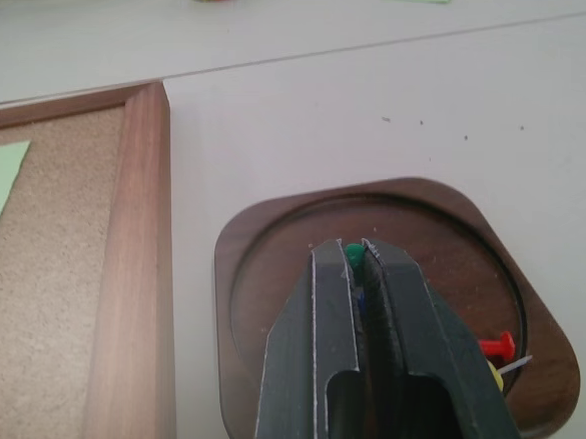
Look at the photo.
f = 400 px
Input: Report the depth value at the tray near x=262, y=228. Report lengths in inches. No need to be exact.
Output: about 5 inches
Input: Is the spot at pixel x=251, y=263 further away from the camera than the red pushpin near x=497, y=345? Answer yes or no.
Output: yes
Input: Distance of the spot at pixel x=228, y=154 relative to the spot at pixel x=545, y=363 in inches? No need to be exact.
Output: about 5 inches
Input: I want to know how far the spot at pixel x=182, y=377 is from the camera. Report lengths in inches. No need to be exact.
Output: about 4 inches
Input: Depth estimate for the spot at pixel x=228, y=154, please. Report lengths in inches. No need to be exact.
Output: about 7 inches
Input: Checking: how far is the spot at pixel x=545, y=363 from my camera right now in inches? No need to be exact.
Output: about 4 inches
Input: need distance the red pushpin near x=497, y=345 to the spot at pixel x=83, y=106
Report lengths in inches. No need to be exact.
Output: about 8 inches
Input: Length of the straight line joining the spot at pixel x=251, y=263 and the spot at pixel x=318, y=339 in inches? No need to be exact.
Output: about 3 inches
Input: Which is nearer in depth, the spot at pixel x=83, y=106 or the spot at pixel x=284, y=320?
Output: the spot at pixel x=284, y=320
